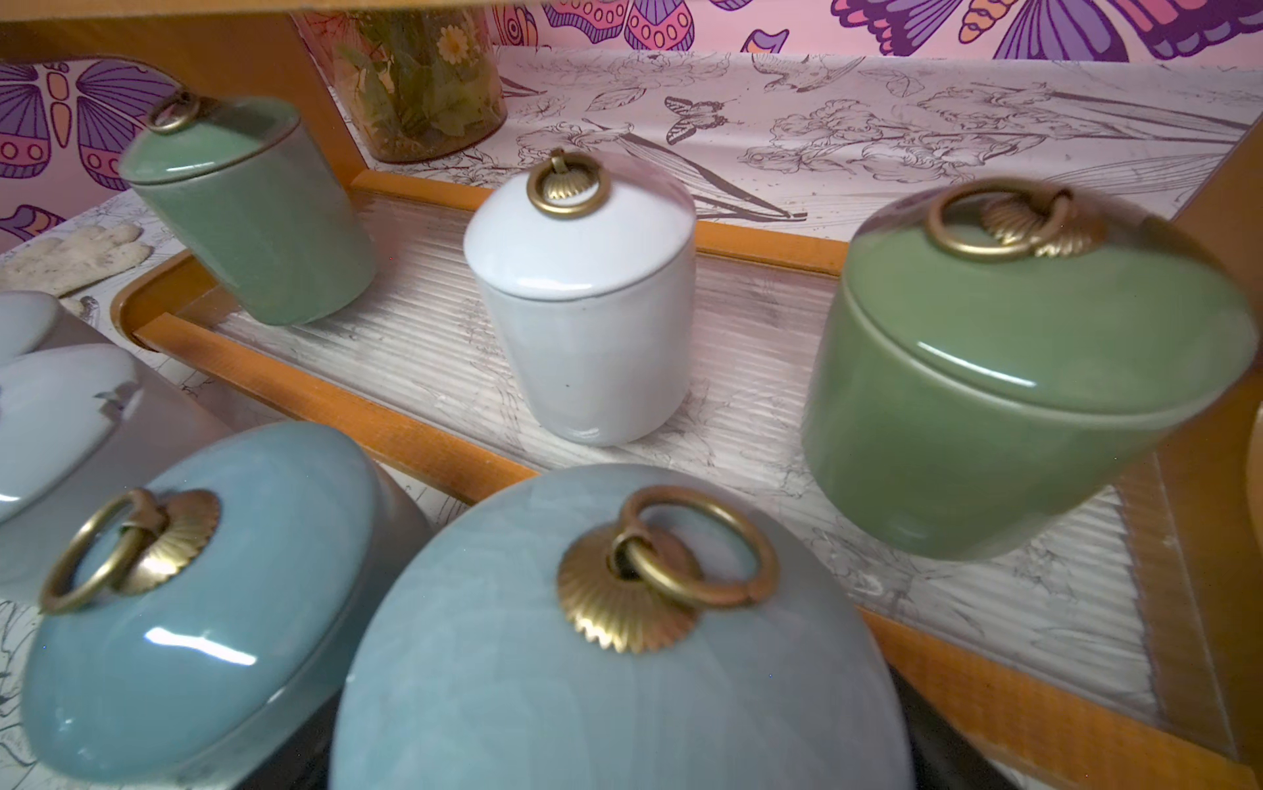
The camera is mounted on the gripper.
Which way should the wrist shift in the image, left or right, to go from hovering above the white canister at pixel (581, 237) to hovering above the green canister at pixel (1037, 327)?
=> Right
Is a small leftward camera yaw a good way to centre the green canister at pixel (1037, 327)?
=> No
